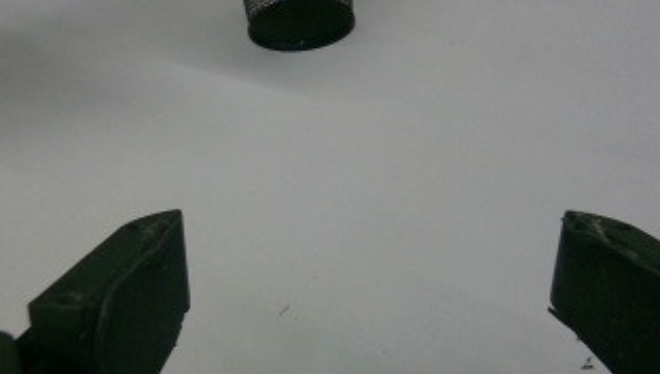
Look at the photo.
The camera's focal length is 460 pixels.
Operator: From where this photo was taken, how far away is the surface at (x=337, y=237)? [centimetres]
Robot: About 20.4 centimetres
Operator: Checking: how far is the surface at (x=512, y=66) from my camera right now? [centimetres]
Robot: About 29.4 centimetres
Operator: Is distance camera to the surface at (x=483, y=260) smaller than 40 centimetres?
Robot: Yes
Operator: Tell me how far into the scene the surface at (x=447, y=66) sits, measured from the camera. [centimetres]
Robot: About 30.1 centimetres
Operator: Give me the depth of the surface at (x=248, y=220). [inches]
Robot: About 8.5 inches
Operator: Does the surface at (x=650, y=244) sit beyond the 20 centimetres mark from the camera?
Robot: No
